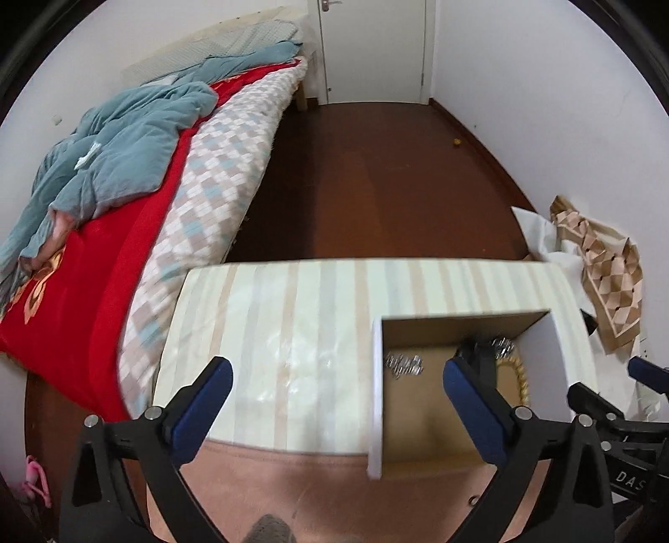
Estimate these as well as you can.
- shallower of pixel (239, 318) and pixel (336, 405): Pixel (336, 405)
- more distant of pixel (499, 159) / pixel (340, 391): Pixel (499, 159)
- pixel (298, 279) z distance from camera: 29.7 centimeters
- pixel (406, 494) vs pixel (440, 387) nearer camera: Pixel (406, 494)
